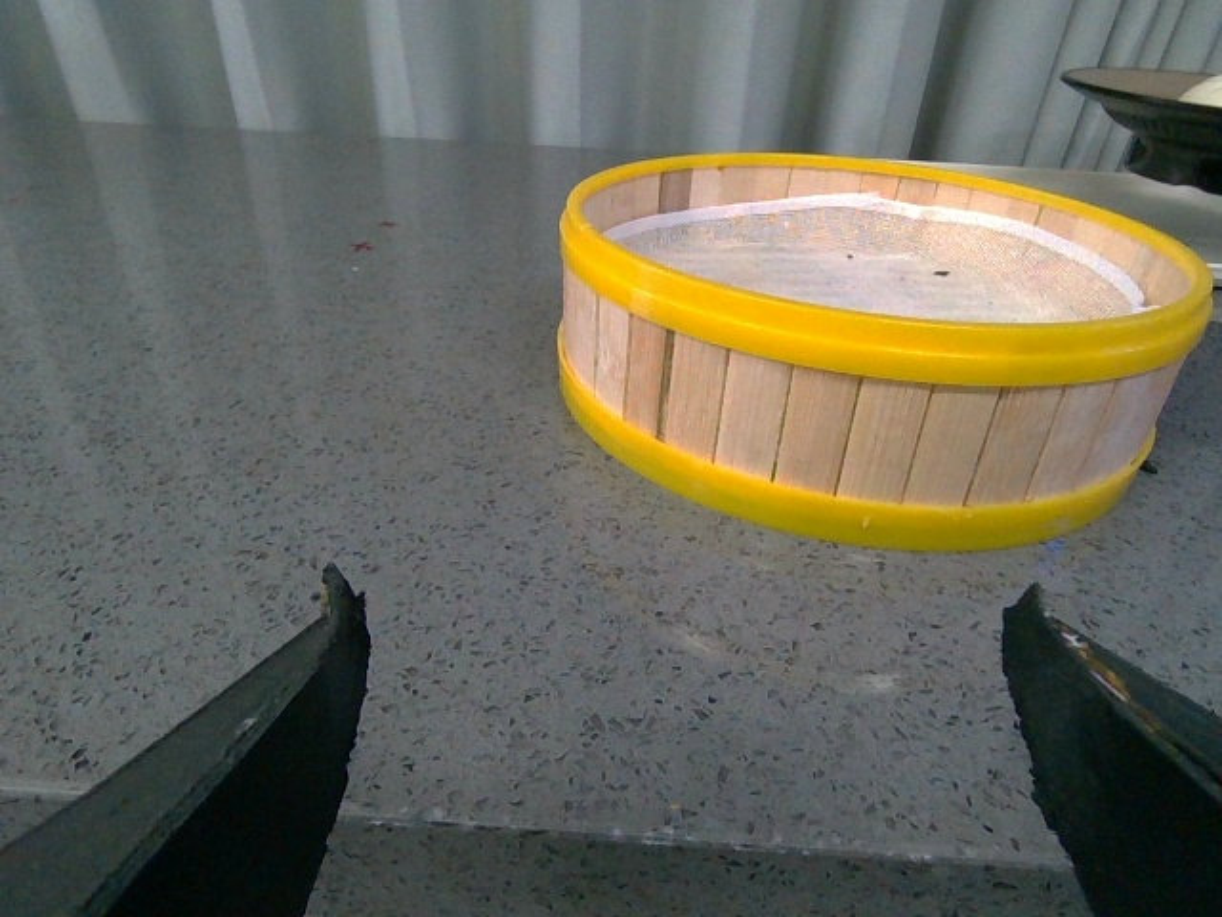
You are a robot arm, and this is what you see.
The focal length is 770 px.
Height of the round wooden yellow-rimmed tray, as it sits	2.6 inches.
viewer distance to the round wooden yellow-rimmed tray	7.9 inches.
